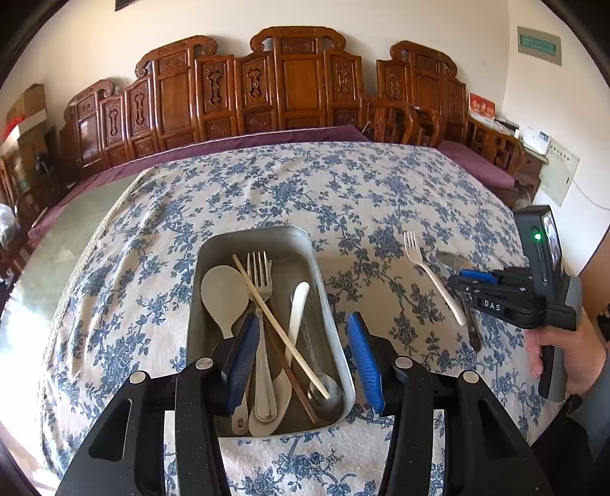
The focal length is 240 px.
Q: Is the camera more than 600mm away from the surface at (x=447, y=264)?
A: No.
Q: What's the z-distance of the rectangular grey metal tray located at (x=305, y=244) from the camera?
A: About 263mm.
Q: Which of these is closer to the viewer: the surface at (x=231, y=379) or the surface at (x=288, y=420)?
A: Looks like the surface at (x=231, y=379).
Q: Which one is less deep in the scene, the surface at (x=396, y=347) or the surface at (x=449, y=121)?
A: It looks like the surface at (x=396, y=347) is nearer.
Q: Is the gap between the camera and the surface at (x=186, y=277) smaller than 600mm?
A: Yes.
Q: How far into the scene is the surface at (x=131, y=273), counting from the camera?
A: That's 286mm.
